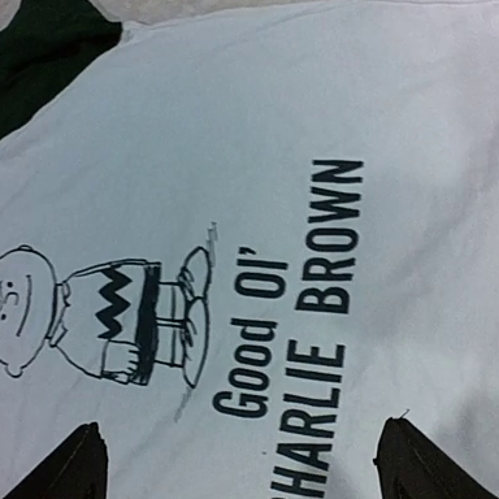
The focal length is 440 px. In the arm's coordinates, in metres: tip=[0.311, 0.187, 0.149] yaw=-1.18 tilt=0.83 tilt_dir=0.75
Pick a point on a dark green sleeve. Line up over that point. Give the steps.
Dark green sleeve: at (57, 33)
Spot straight below the gripper: (336, 400)
Offset right in the picture ≈ -0.229 m
Offset up in the picture ≈ 0.317 m
Picture right, in the arm's axes = (cos(yaw), sin(yaw)) = (cos(-1.18), sin(-1.18)) = (0.381, -0.925)
Picture up, in the arm's axes = (-sin(yaw), cos(yaw)) = (0.925, 0.381)
Move = offset right × picture right + offset up × picture up = -0.229 × (0.381, -0.925) + 0.317 × (0.925, 0.381) = (0.206, 0.333) m
New position = tip + move = (0.311, 0.187) + (0.206, 0.333) = (0.517, 0.520) m
Distance to move = √(0.206² + 0.333²) = 0.392 m
Already lined up (within 0.02 m)? 0.392 ≥ 0.02, so no
